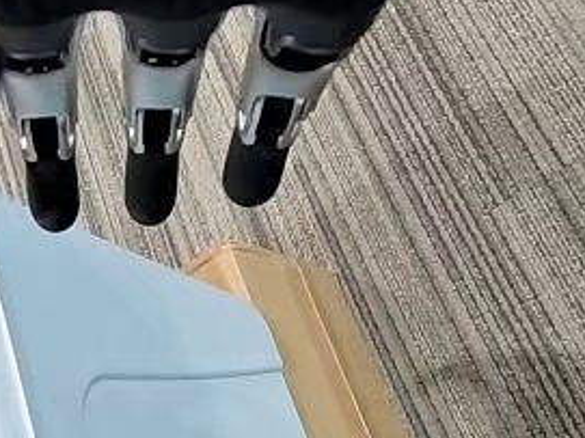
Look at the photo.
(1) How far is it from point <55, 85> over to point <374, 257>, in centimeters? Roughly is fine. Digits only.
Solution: 49
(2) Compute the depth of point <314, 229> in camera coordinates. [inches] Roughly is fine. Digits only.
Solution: 25
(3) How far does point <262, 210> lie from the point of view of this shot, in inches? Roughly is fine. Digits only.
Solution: 26
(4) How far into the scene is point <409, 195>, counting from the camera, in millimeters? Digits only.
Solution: 611
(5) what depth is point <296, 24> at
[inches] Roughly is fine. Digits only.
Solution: 4
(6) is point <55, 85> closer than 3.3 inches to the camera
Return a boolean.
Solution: False
